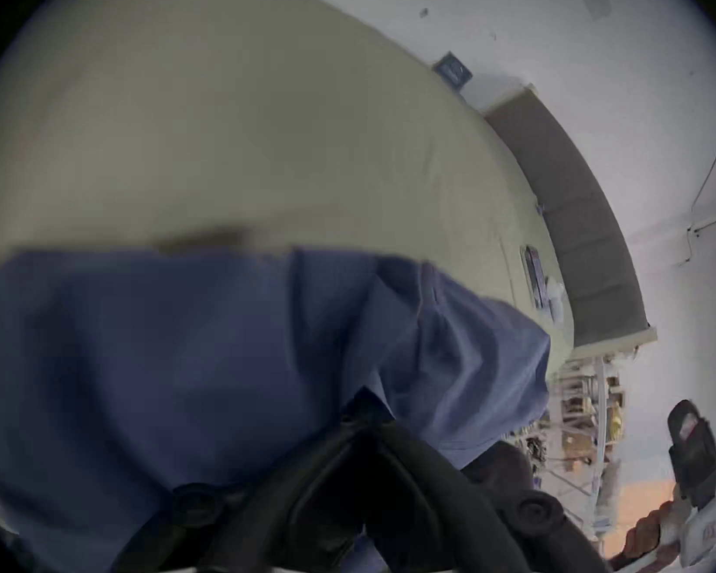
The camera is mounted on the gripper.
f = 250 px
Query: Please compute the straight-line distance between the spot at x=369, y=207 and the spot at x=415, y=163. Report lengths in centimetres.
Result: Around 12.5 cm
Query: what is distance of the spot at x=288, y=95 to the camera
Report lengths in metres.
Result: Around 0.173 m
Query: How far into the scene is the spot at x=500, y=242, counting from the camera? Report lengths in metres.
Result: Around 0.381 m
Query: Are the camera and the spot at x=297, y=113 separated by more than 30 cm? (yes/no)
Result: No
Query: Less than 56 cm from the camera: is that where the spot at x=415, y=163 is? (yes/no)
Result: Yes
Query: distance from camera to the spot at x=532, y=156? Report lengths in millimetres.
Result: Around 741 mm
